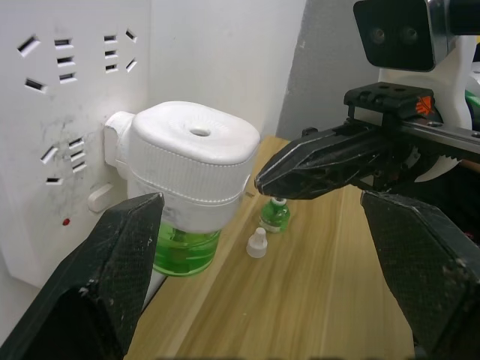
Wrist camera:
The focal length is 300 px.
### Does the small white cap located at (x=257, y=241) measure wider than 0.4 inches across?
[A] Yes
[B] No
A

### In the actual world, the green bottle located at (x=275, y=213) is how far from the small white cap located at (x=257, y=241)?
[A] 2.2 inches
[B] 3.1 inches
A

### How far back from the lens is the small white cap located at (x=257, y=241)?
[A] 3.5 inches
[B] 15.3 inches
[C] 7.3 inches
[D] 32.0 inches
B

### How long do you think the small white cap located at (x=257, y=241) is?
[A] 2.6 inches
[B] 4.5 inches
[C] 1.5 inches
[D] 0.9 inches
C

